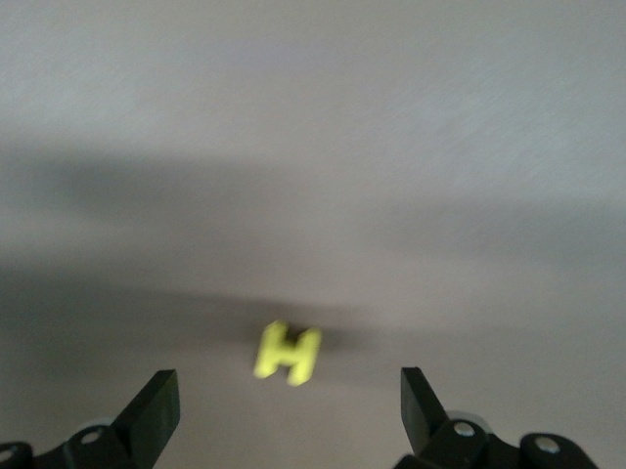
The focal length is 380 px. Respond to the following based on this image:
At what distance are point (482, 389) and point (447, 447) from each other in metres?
0.152

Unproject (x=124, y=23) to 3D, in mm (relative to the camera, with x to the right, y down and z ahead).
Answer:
(-97, -108, 190)

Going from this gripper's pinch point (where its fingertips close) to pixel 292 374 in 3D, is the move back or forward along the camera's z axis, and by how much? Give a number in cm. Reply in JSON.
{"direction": "forward", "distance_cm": 5.4}

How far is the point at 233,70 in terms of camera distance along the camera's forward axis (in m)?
0.194

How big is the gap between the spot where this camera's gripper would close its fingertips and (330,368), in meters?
0.068

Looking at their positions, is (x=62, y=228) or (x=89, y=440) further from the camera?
(x=62, y=228)

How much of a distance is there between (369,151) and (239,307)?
0.114 metres

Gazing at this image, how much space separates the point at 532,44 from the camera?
0.190m

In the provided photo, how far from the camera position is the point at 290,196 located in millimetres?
206

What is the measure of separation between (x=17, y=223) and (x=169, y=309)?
9.7 centimetres

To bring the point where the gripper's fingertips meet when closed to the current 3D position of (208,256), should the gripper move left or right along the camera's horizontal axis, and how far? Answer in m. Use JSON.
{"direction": "left", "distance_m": 0.049}

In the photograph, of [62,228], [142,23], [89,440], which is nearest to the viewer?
[89,440]

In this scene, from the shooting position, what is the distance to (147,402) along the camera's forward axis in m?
0.123

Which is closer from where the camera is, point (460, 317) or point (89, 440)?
point (89, 440)

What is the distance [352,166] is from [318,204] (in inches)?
1.08

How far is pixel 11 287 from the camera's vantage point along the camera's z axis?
8.58 inches

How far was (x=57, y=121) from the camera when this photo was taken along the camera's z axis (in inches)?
7.85

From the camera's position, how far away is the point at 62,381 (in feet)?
0.753

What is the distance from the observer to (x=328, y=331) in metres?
0.221

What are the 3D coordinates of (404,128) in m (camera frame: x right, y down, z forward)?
(0.047, -0.057, 0.199)

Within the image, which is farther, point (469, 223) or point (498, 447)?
point (469, 223)

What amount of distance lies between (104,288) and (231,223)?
0.085m

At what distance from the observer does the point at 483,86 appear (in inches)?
7.65

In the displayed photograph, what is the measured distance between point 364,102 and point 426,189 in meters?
0.057

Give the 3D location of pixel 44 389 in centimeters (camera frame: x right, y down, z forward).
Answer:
(-16.7, 9.5, 23.1)

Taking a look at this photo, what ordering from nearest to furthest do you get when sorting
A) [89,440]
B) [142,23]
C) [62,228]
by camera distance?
[89,440], [142,23], [62,228]

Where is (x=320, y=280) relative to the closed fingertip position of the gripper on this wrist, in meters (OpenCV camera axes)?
(0.014, -0.034, 0.051)
